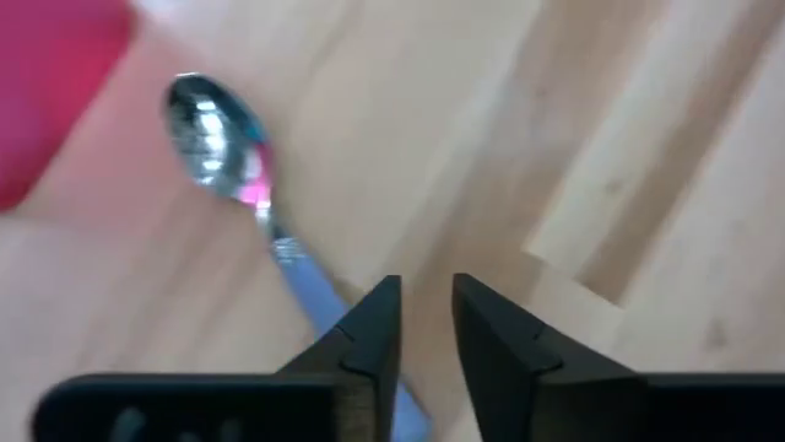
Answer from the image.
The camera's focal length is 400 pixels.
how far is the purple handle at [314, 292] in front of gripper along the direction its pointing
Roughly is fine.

4 centimetres

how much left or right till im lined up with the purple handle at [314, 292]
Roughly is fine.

Left by 4 centimetres

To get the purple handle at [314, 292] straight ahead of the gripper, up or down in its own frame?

Down

